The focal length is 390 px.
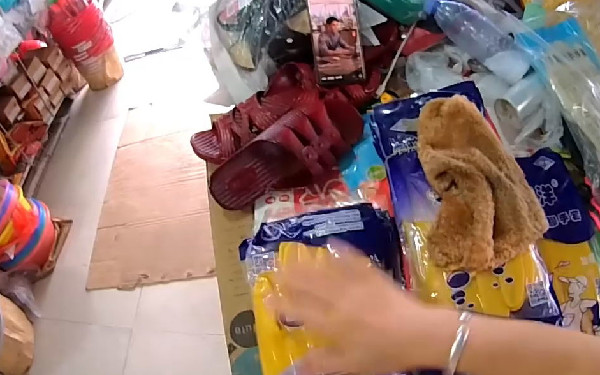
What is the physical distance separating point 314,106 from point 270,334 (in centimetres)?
30.0

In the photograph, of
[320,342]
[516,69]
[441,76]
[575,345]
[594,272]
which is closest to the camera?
[575,345]

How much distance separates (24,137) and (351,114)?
1938 mm

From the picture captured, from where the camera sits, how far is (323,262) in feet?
1.248

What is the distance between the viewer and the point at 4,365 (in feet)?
3.507

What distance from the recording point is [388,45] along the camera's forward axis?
2.010 ft

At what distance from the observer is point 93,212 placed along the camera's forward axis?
1603 millimetres

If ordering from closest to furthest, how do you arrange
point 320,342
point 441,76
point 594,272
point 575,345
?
point 575,345 < point 320,342 < point 594,272 < point 441,76

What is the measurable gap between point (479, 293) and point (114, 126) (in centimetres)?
204.9

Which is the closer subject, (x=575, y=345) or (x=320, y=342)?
(x=575, y=345)

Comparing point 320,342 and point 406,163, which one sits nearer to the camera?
point 320,342

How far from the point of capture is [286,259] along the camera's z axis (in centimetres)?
39.8

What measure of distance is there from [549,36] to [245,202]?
1.754 ft

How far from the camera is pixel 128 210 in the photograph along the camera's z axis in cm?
153.6

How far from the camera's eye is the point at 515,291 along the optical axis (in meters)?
0.342

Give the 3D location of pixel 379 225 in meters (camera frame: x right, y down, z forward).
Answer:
(0.091, 0.042, 0.443)

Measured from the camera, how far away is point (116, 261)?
56.81 inches

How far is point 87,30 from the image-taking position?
1866 mm

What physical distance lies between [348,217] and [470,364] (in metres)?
0.210

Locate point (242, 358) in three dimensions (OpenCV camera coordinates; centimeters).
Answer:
(-6.5, 19.7, 41.7)

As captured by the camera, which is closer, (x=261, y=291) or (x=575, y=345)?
(x=575, y=345)

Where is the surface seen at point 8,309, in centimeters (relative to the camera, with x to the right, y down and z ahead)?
(-113.1, 44.9, 115.8)

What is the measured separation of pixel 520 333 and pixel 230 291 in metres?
0.336
